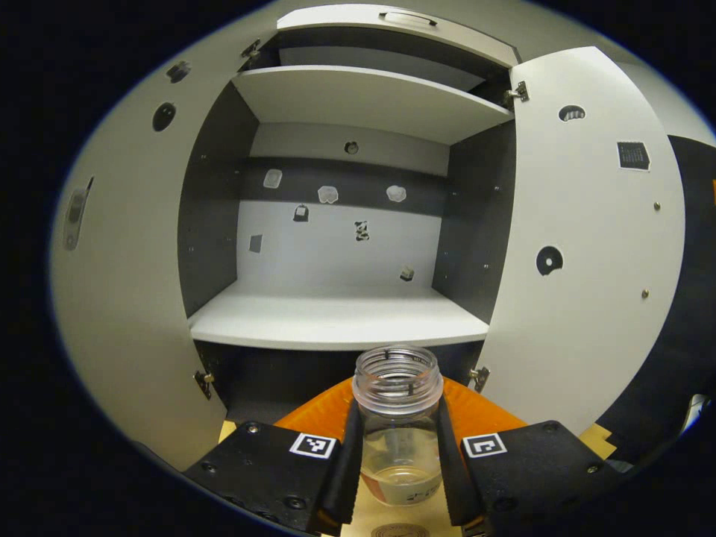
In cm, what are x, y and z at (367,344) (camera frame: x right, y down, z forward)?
(0.9, 11.1, 29.4)

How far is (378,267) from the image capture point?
1.830ft

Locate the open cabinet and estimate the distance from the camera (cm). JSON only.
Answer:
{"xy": [341, 320], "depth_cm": 35.6}

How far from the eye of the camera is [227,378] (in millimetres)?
351

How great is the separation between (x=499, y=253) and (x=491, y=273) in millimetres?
41

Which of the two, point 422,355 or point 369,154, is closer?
point 422,355

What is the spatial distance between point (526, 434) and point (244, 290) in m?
0.500

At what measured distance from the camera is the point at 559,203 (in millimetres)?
201

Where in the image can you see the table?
(401, 517)

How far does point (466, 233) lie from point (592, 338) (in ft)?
1.108

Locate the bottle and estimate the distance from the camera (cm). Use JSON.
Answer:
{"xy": [399, 418], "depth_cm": 9.1}

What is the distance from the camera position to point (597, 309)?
141mm

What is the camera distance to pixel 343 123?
458 mm

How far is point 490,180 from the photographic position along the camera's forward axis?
0.355 meters

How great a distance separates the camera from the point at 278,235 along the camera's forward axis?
513 mm

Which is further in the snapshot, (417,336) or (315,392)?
(315,392)

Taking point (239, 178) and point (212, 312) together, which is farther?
point (239, 178)

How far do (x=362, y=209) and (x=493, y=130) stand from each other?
343 millimetres

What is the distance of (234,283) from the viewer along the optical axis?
488mm

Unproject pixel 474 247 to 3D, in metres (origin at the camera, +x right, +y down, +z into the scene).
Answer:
(0.214, -0.044, 0.402)
